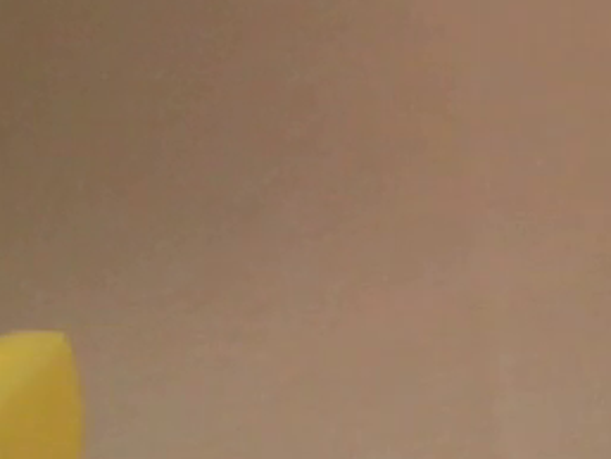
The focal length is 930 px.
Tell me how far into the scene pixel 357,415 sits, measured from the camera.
Roughly 0.187 meters.
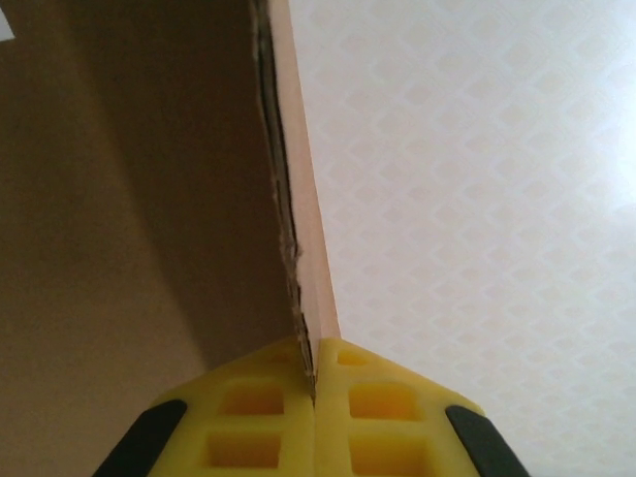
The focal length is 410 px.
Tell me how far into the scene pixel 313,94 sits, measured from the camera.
Roughly 0.505 meters.
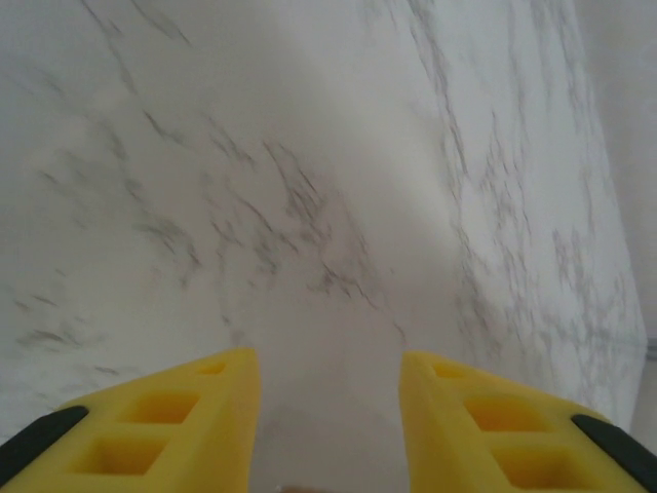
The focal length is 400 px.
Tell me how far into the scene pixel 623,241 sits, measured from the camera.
Roughly 0.550 meters.
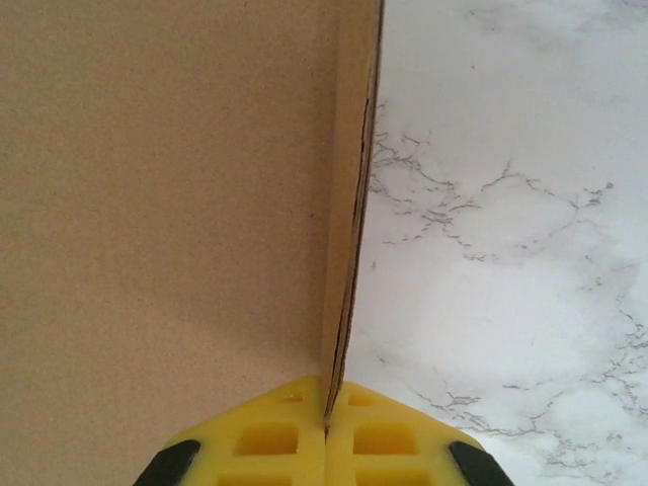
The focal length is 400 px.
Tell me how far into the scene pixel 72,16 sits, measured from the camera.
Roughly 0.146 meters.
